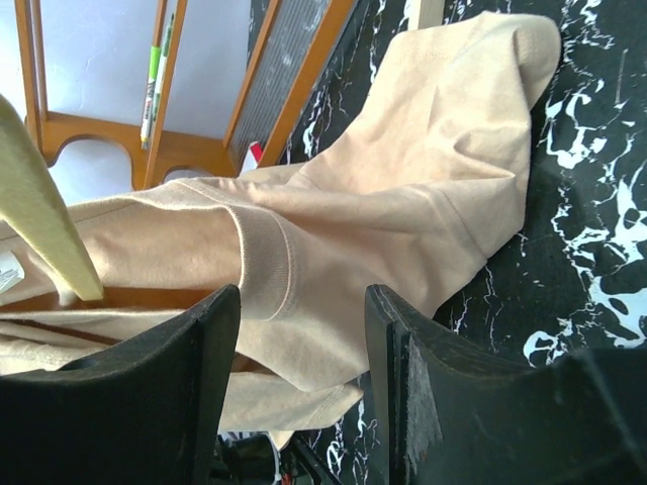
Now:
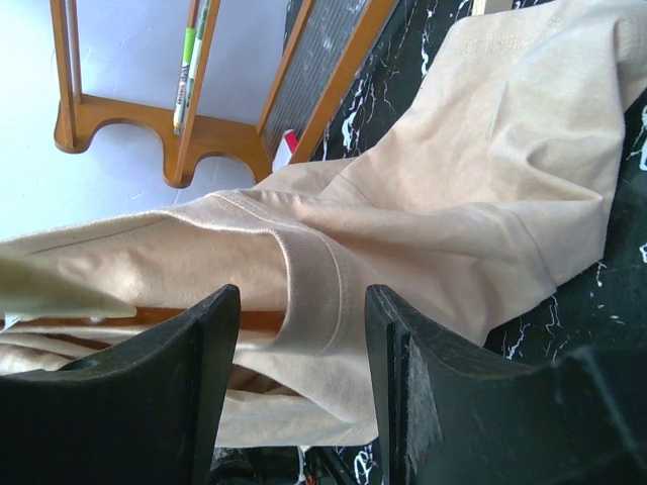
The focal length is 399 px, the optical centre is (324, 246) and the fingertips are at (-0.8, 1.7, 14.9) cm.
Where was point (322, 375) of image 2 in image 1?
[281, 343]
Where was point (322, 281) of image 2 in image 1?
[272, 249]
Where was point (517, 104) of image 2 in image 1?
[446, 103]
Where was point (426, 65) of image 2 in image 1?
[374, 75]
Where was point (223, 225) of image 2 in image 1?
[183, 206]
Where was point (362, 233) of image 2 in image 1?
[311, 214]
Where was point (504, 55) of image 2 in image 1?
[437, 63]
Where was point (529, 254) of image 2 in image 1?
[455, 225]
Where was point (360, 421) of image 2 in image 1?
[323, 397]
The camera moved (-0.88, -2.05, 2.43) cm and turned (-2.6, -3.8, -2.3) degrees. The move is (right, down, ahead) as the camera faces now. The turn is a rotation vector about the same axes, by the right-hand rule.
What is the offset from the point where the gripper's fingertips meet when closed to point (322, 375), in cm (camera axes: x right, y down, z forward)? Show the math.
Same point in image 1: (281, 343)
Lens distortion: small
Without the rotation = (281, 343) rotated by (2.6, 3.8, 2.3) degrees = (304, 322)
Parallax in y = 322 − 375 = -53 px
Pixels from centre = 322 − 246 = 76 px
Depth = (focal length × move down − pixels from centre × move ahead) / parallax = (399 × (-2.05) − 76 × 2.43) / (-53) = (-817.95 − 184.68) / (-53) = -1002.63 / (-53) = 18.9 cm
Right of the camera = (x − centre x) × depth / focal length = (322 − 324) × 18.9 / 399 = -0.1 cm
Down from the camera = (y − centre y) × depth / focal length = (375 − 246) × 18.9 / 399 = 6.1 cm
Offset = (right, down, depth) − fingertips = (-0.1, 6.1, 18.9) − (-0.8, 1.7, 14.9) = (0.7, 4.4, 4.0) cm
Would closing now pinch that exact spot? no
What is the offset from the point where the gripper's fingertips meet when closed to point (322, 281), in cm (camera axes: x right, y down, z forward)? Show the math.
Same point in image 1: (272, 249)
Lens distortion: small
Without the rotation = (272, 249) rotated by (2.6, 3.8, 2.3) degrees = (299, 229)
Parallax in y = 229 − 281 = -52 px
Pixels from centre = 229 − 246 = -17 px
Depth = (focal length × move down − pixels from centre × move ahead) / parallax = (399 × (-2.05) − (-17) × 2.43) / (-52) = (-817.95 − (-41.31)) / (-52) = -776.64 / (-52) = 14.9 cm
Right of the camera = (x − centre x) × depth / focal length = (322 − 324) × 14.9 / 399 = -0.1 cm
Down from the camera = (y − centre y) × depth / focal length = (281 − 246) × 14.9 / 399 = 1.3 cm
Offset = (right, down, depth) − fingertips = (-0.1, 1.3, 14.9) − (-0.8, 1.7, 14.9) = (0.7, -0.4, 0.0) cm
Would closing now pinch that exact spot? yes
